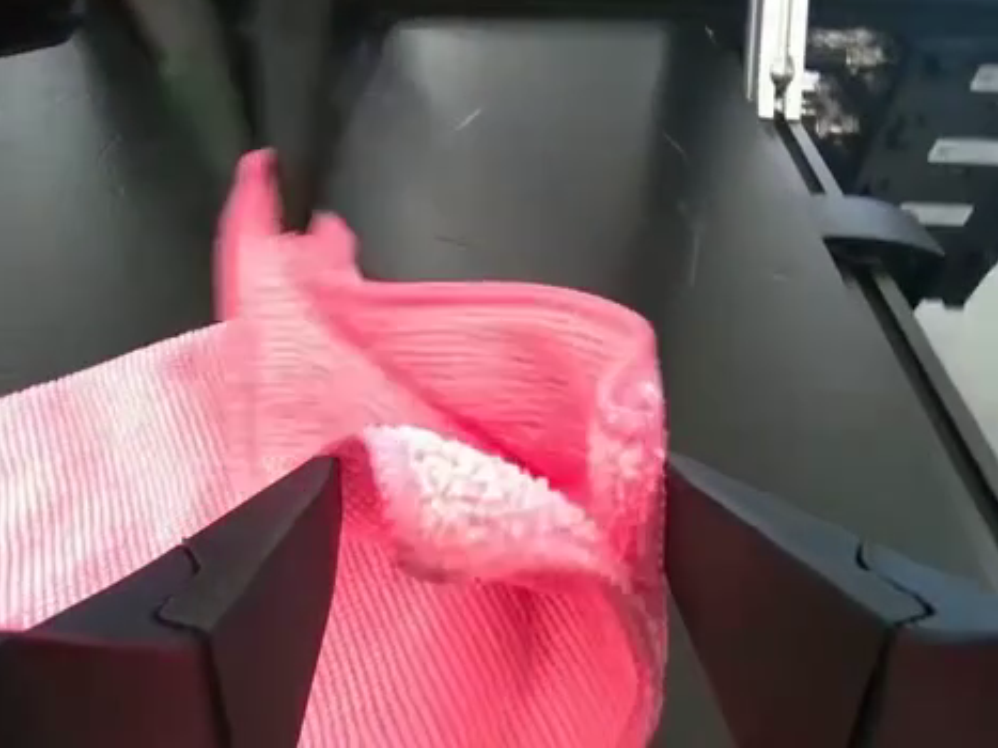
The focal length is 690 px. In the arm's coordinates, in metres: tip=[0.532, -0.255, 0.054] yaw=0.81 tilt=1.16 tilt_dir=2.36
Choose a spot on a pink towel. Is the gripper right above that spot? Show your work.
Pink towel: at (471, 387)
Spot straight below the gripper: (501, 490)
Error right in the picture: about -0.004 m
Error up in the picture: about 0.026 m
Picture right, in the arm's axes = (cos(yaw), sin(yaw)) = (cos(0.81), sin(0.81)) = (0.689, 0.724)
Picture up, in the arm's axes = (-sin(yaw), cos(yaw)) = (-0.724, 0.689)
Move = error right * picture right + error up * picture up = -0.004 * (0.689, 0.724) + 0.026 * (-0.724, 0.689) = (-0.022, 0.015) m
Goal = tip + move = (0.532, -0.255) + (-0.022, 0.015) = (0.510, -0.240) m
Distance to move = sqrt((-0.022)^2 + 0.015^2) = 0.027 m
Lined up (within 0.02 m)? 0.027 >= 0.02, so no
